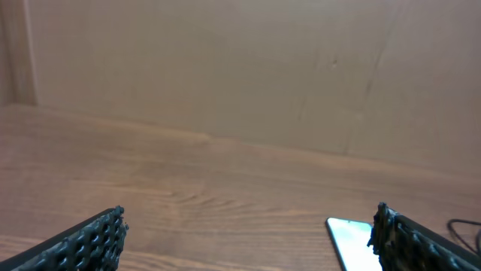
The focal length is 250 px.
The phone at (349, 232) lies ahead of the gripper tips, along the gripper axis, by 20.1 centimeters.
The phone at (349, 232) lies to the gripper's right.
